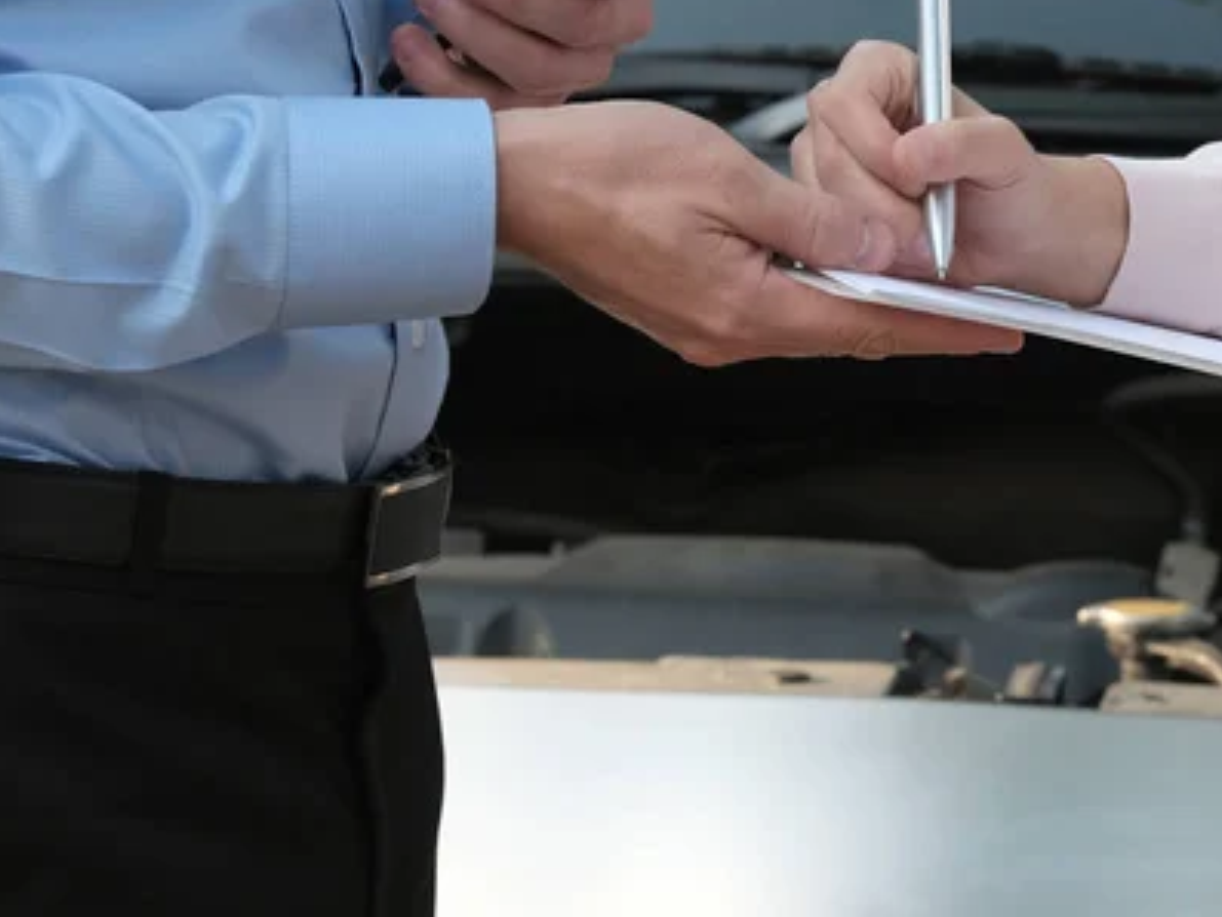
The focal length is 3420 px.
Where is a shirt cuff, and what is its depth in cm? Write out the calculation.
Pixel: (389, 210)
Edges: (343, 324), (432, 100)
Size in the image = √((432 − 343)² + (324 − 100)²) = 241 px
True size ≈ 8.4 cm
Distance = focal length × true size / size in the image = 3420 × 8.4 / 241 = 119.2 cm
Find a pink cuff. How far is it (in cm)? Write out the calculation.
Pixel: (1174, 247)
Edges: (1171, 161), (1177, 327)
Size in the image = √((1177 − 1171)² + (327 − 161)²) = 166 px
True size ≈ 6.9 cm
Distance = focal length × true size / size in the image = 3420 × 6.9 / 166 = 142.2 cm
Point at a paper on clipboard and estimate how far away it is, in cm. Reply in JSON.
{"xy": [1131, 336], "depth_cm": 119.0}
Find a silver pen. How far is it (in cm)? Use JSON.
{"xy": [937, 78], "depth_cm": 127.9}
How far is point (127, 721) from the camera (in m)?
1.205
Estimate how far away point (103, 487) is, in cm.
119.7
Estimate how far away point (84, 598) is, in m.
1.197
